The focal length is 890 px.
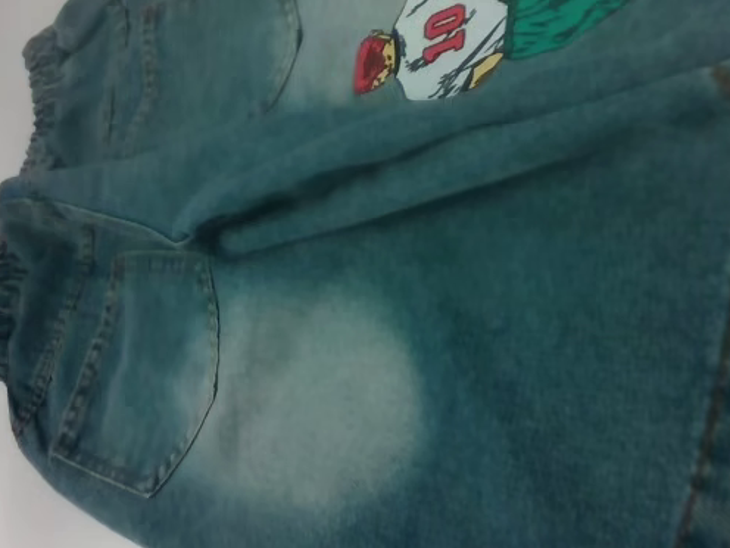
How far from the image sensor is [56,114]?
588 millimetres

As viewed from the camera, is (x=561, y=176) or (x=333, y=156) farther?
(x=333, y=156)

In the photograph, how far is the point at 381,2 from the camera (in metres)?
0.389

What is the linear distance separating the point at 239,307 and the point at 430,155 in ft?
0.464

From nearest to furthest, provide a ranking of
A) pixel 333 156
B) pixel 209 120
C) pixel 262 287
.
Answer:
pixel 333 156
pixel 262 287
pixel 209 120

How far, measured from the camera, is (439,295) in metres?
0.321

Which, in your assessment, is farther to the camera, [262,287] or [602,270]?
[262,287]

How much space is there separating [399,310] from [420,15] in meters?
0.124

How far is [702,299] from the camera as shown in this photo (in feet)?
0.811

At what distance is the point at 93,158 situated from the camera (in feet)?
1.831

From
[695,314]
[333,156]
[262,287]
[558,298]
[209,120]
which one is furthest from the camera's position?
[209,120]

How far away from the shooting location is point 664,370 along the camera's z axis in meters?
0.251

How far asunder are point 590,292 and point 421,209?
8.3cm

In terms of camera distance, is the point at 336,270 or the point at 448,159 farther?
the point at 336,270

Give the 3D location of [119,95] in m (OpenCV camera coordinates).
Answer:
(-0.146, -0.107, 0.550)

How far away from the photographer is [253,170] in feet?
1.224

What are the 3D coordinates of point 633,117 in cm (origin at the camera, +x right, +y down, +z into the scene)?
(8.1, -4.8, 26.8)

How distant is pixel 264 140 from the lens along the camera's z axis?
0.383 metres

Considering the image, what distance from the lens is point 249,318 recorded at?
1.333 ft

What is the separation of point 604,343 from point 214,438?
0.674ft

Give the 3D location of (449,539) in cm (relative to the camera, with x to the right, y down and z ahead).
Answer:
(2.8, 8.8, 29.4)

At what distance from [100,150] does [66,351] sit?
122 millimetres

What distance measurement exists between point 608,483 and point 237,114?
0.278 meters
